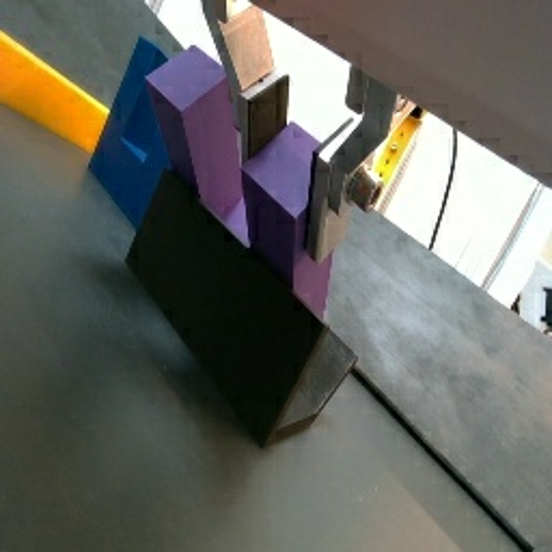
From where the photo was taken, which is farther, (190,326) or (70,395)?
(190,326)

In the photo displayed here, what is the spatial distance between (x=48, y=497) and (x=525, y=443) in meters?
0.391

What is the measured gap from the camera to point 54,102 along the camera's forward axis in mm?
308

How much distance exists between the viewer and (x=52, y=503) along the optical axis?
0.074 metres

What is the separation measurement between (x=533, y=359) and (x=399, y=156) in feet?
0.942

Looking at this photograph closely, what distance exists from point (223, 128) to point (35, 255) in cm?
9.6

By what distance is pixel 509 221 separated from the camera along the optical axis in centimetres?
48.5

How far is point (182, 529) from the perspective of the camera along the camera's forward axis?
0.090 meters

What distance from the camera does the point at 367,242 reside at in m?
0.461

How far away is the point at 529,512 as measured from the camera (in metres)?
0.288

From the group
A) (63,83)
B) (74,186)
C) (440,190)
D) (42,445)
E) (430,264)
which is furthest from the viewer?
(440,190)

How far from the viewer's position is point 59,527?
0.235 ft

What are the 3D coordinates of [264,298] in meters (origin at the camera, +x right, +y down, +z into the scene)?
(-0.002, 0.007, 0.153)

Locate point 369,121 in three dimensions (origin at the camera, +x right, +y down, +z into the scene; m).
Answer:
(0.030, -0.036, 0.102)

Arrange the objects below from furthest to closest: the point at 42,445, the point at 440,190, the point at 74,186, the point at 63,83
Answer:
the point at 440,190
the point at 63,83
the point at 74,186
the point at 42,445

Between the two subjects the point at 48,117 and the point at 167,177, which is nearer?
the point at 167,177

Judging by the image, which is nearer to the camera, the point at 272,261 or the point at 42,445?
the point at 42,445

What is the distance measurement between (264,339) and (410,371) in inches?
10.32

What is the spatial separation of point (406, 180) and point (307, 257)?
0.488 meters

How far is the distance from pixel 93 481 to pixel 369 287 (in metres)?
0.374

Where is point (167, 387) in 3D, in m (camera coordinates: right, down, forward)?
(-0.041, 0.032, 0.134)

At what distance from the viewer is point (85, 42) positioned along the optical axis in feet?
1.387

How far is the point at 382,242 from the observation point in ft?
1.516
